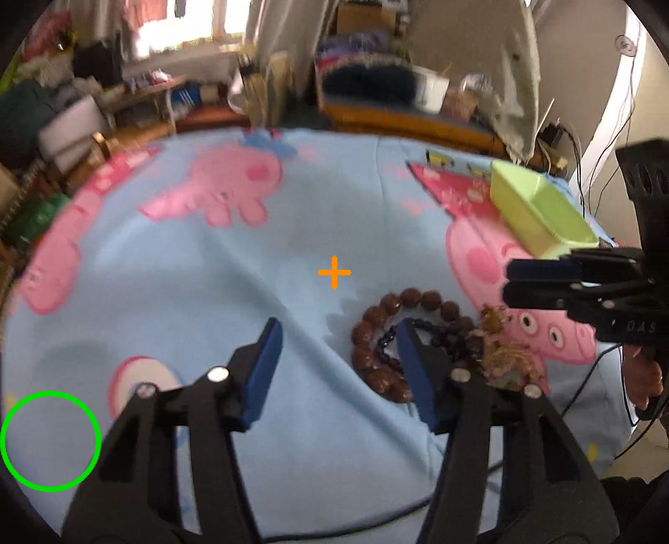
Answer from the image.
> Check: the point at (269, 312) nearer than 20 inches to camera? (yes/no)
yes
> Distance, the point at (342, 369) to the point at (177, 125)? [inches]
63.6 inches
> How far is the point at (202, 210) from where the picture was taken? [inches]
9.0 inches
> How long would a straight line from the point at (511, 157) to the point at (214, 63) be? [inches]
72.5 inches
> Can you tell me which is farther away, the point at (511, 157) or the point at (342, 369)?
the point at (511, 157)
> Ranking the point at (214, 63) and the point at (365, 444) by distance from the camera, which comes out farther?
the point at (214, 63)
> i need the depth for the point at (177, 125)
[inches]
44.4 inches
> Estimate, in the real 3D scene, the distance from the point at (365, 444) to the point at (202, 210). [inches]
9.7 inches
